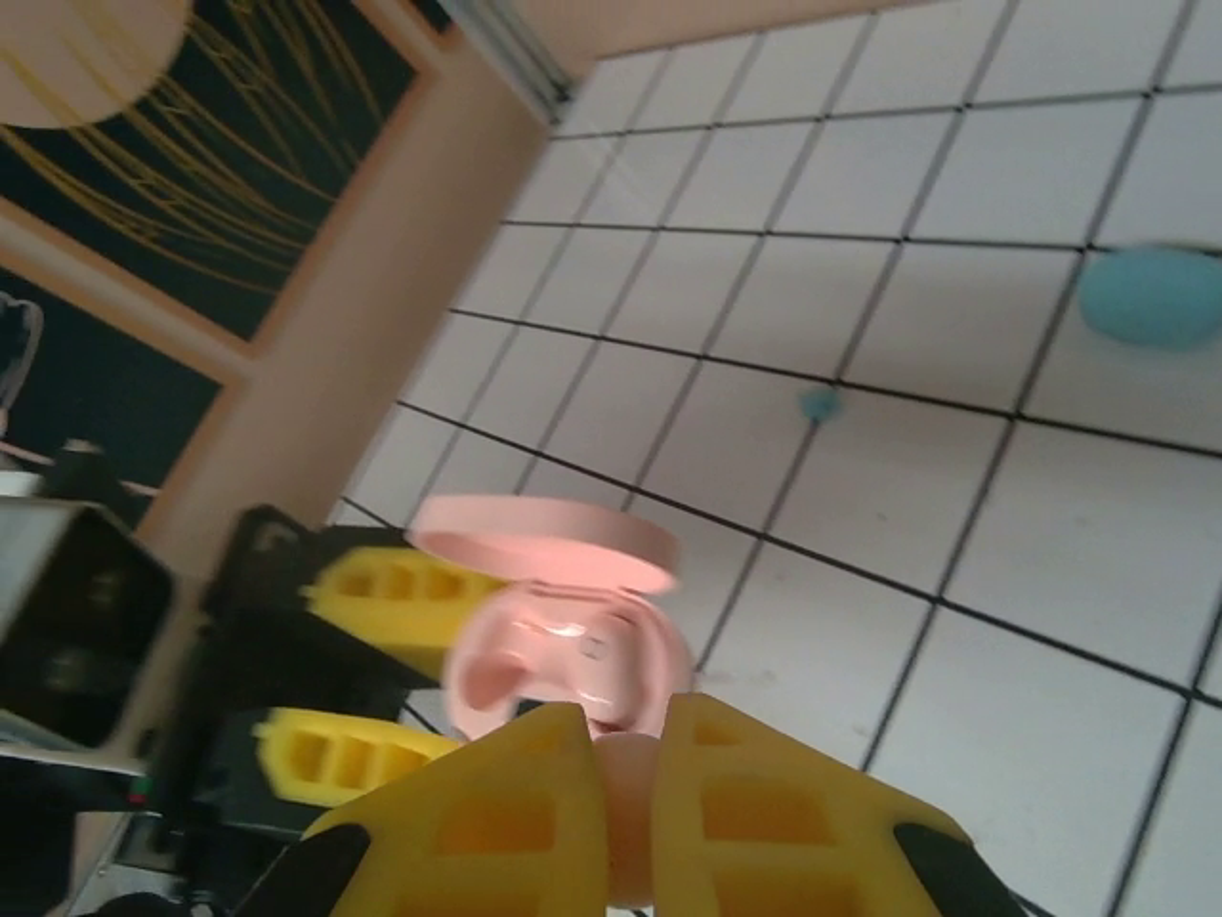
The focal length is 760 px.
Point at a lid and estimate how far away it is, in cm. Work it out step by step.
Location: (541, 539)
Edge pixels: (412, 528), (676, 553)
Apparent size = √((676 - 412)² + (553 - 528)²) = 265 px
Real size ≈ 5.7 cm
Distance from the camera = focal length × real size / apparent size = 760 × 5.7 / 265 = 16.3 cm
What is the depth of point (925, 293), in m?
0.43
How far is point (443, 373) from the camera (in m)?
0.68
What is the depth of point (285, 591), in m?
0.20
